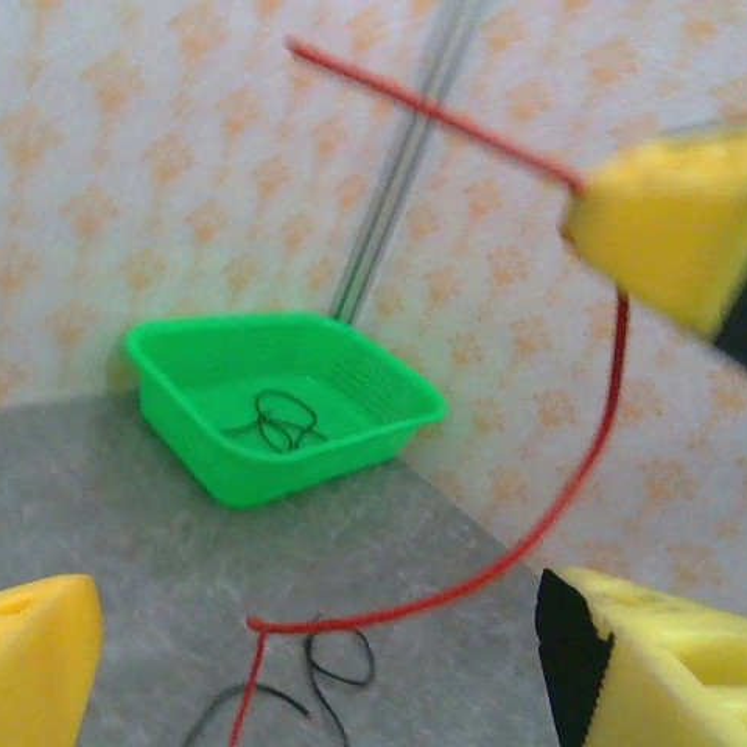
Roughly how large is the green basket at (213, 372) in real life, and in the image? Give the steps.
Actual size: about 37.5 cm
Edges: (146, 418), (440, 395)
Size in the image = sqrt((440 - 146)^2 + (418 - 395)^2) = 295 px
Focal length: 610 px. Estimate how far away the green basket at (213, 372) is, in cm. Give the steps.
Distance = focal length * actual size / size in the image = 610 * 37.5 / 295 = 77.5 cm
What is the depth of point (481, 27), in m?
0.76
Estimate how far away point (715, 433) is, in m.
0.63
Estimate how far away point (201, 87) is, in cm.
60.7
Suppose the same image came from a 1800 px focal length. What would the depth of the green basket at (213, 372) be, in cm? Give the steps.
Distance = focal length * actual size / size in the image = 1800 * 37.5 / 295 = 228.8 cm
